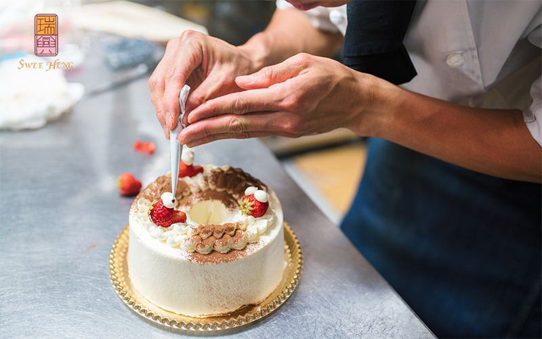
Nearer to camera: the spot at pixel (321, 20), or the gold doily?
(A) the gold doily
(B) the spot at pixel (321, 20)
A
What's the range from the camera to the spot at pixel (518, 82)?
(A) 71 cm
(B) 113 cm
A
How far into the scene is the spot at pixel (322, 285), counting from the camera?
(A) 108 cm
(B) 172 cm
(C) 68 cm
C
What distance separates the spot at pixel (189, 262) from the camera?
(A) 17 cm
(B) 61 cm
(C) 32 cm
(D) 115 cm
B
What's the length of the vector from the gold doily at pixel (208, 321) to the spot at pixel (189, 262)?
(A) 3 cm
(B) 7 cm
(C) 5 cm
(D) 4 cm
B
